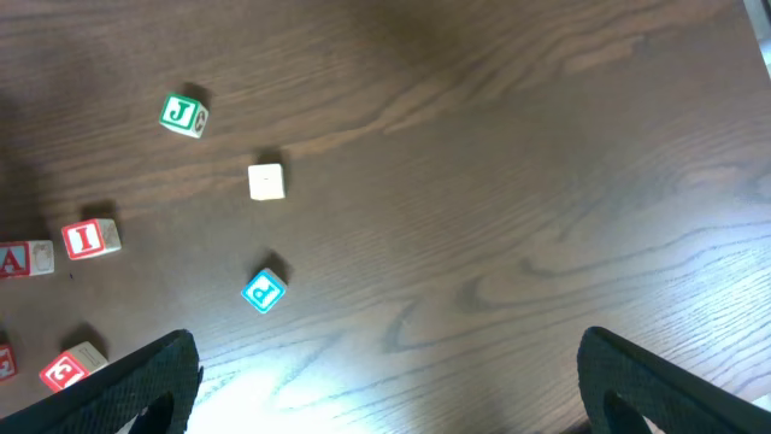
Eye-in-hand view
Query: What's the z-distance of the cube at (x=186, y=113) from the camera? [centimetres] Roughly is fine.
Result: 36 cm.
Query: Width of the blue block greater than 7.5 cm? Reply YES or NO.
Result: NO.
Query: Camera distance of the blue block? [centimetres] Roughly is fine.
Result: 37 cm.
